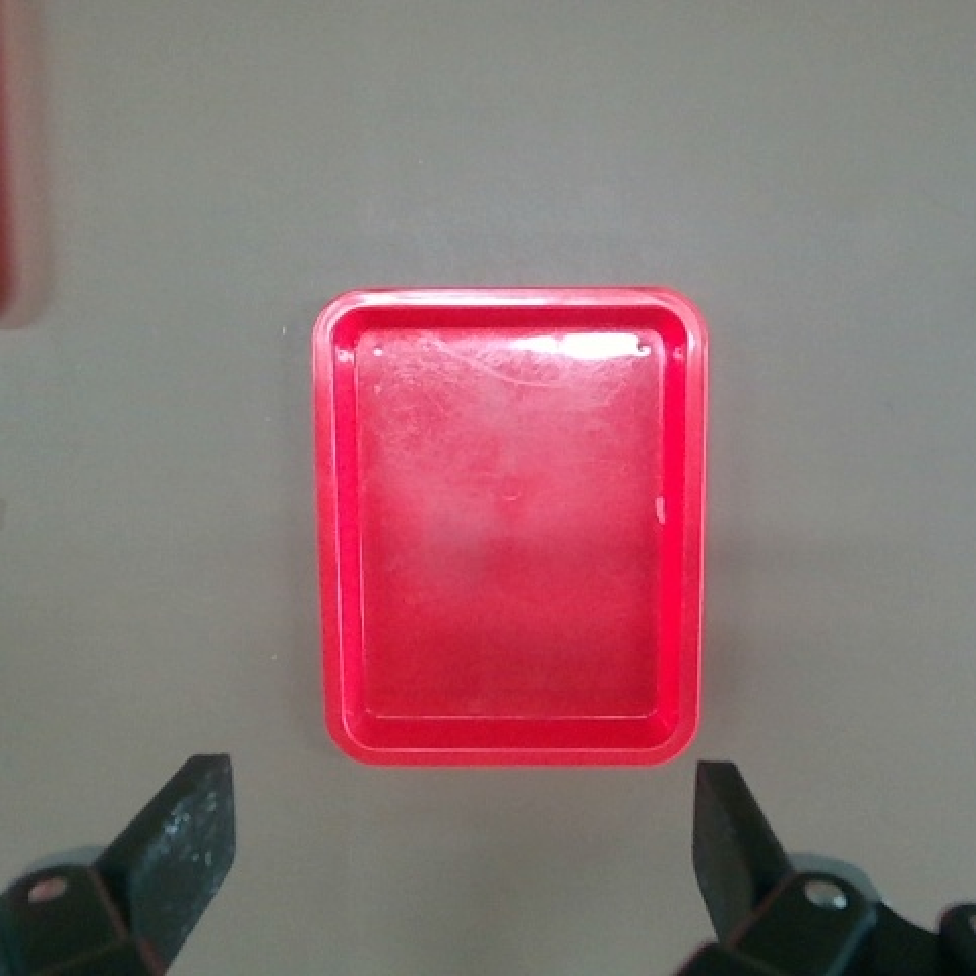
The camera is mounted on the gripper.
Relative to the gripper, is the plain red tray located at (340,529) on the left? (Y/N)
Answer:
Y
gripper pushed 60 cm where it points... still short of the plain red tray located at (340,529)? (Y/N)
Answer:
N
